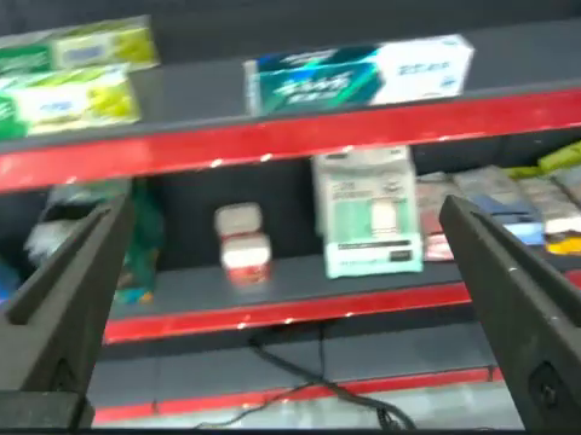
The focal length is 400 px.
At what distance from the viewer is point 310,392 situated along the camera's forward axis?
3.202 ft

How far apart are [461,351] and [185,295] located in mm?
754

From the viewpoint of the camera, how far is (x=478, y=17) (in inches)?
20.81

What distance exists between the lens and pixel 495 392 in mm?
1109

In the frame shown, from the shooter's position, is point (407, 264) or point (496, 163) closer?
point (407, 264)

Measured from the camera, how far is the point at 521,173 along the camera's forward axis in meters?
0.900

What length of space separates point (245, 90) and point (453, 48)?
216 mm

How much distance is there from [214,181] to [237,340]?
17.74 inches

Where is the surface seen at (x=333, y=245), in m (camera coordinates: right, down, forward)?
(0.076, 0.053, 0.722)

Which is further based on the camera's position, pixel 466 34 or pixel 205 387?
pixel 205 387

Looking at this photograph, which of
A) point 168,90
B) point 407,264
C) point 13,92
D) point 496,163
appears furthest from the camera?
point 496,163

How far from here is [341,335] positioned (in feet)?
3.390

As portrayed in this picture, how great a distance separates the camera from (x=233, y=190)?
0.792 meters

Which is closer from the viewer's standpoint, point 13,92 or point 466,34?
point 13,92

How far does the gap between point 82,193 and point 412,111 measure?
506 millimetres

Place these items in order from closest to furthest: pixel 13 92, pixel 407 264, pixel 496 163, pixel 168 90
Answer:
1. pixel 13 92
2. pixel 168 90
3. pixel 407 264
4. pixel 496 163

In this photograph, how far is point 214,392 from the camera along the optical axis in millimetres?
910

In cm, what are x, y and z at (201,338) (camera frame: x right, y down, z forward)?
(-23.3, 31.8, 99.8)

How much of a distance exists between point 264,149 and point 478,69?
0.827 ft

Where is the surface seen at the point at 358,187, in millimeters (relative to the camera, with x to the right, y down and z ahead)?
(123, -53, 733)

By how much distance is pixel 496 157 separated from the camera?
2.940 feet

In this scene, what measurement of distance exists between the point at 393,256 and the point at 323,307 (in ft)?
0.524

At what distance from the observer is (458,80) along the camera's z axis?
415 millimetres
